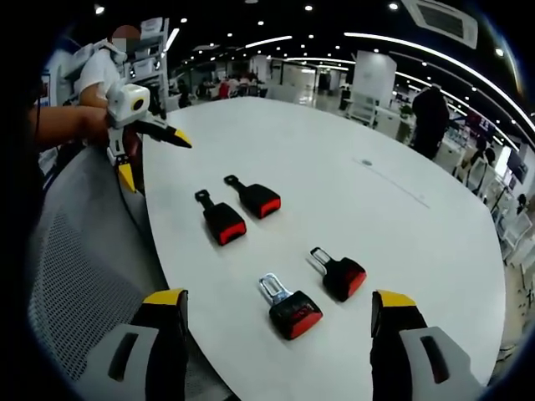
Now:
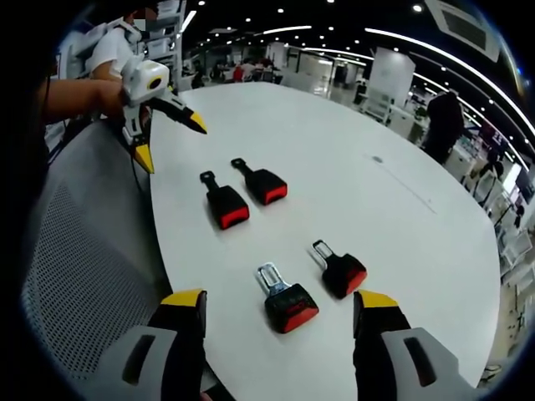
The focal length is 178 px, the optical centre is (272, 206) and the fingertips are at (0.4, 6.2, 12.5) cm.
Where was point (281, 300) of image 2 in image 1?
[285, 308]
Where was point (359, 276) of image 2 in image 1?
[359, 277]
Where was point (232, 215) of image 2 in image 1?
[230, 231]
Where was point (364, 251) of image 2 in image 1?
[362, 254]
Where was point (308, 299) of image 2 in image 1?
[311, 305]
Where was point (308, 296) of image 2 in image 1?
[310, 302]
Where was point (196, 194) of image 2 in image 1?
[192, 213]
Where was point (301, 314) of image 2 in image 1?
[306, 319]
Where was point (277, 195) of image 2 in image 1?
[271, 208]
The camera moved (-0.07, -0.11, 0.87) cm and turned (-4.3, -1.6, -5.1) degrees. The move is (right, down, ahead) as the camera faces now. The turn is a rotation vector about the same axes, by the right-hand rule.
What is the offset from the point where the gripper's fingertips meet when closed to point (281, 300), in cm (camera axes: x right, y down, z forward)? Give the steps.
In image 1: (285, 308)
Lens distortion: too large to triangulate
Depth by eye ~ 17.7 cm
Right of the camera ~ 1.0 cm
Down from the camera ~ 10.4 cm
Offset = (right, down, depth) - fingertips = (1.0, 10.4, 17.7) - (0.4, 6.2, 12.5) = (0.6, 4.2, 5.2) cm
Would the fingertips close on that exact spot? no
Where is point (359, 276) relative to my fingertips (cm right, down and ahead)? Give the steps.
In image 1: (359, 277)
Lens distortion: too large to triangulate
Depth by eye ~ 20.3 cm
Right of the camera ~ 11.6 cm
Down from the camera ~ 9.3 cm
Offset = (right, down, depth) - fingertips = (11.6, 9.3, 20.3) - (0.4, 6.2, 12.5) = (11.2, 3.1, 7.8) cm
Would the fingertips close on that exact spot? no
